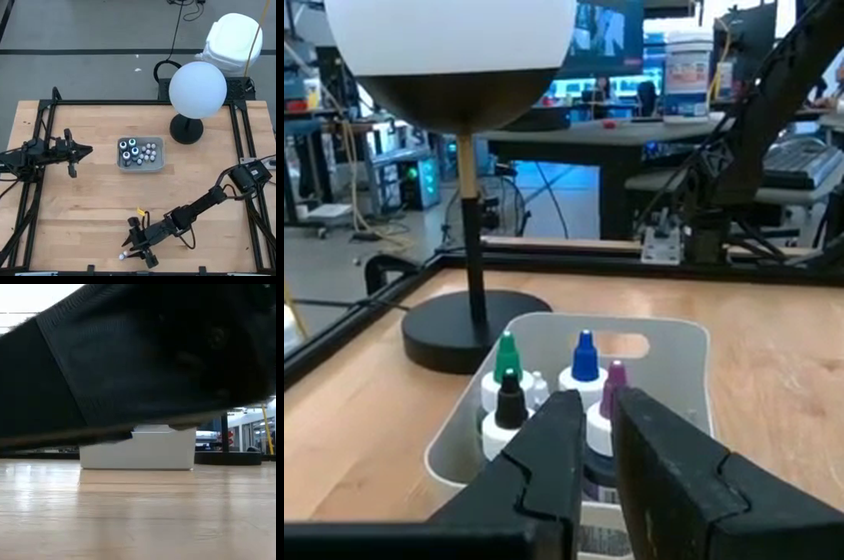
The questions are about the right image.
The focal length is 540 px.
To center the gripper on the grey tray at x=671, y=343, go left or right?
The grey tray at x=671, y=343? right.
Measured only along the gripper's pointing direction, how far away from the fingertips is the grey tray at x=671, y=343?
Roughly 25.4cm ahead of the tips.
